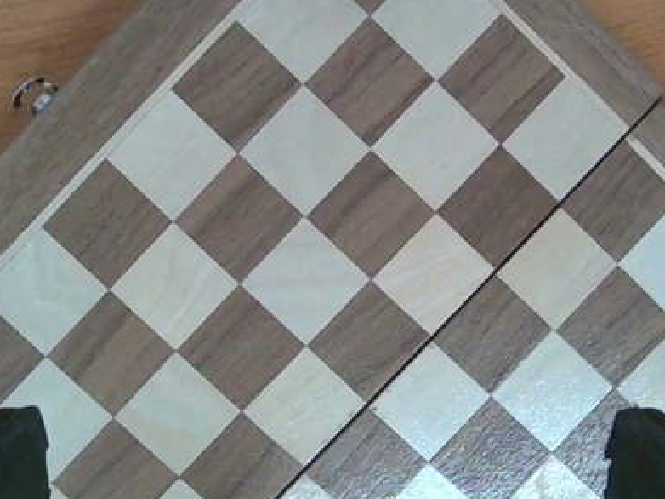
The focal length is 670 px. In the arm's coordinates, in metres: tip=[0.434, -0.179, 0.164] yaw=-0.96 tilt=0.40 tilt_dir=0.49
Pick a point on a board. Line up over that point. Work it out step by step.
Board: pixel (332, 269)
Where the gripper would land: (310, 300)
Offset right in the picture ≈ 0.008 m
Offset up in the picture ≈ 0.010 m
Picture right, in the arm's axes = (cos(yaw), sin(yaw)) = (cos(-0.96), sin(-0.96)) = (0.574, -0.819)
Picture up, in the arm's axes = (-sin(yaw), cos(yaw)) = (0.819, 0.574)
Move = offset right · picture right + offset up · picture up = 0.008 · (0.574, -0.819) + 0.010 · (0.819, 0.574) = (0.013, -0.001) m
Target = tip + move = (0.434, -0.179) + (0.013, -0.001) = (0.447, -0.180) m
Length of the move = √(0.013² + (-0.001)²) = 0.013 m
Lined up to begin with (within 0.02 m)? 0.013 < 0.02, so yes
